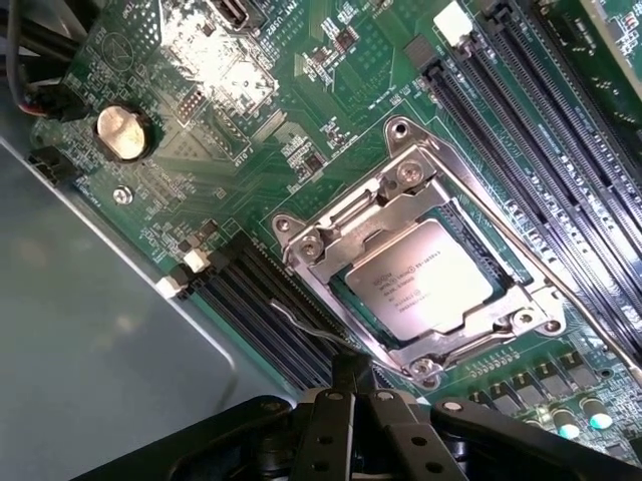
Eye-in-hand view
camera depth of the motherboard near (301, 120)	136 millimetres
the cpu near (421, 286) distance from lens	146 millimetres
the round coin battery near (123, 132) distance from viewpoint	147 millimetres
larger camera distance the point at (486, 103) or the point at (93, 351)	the point at (93, 351)
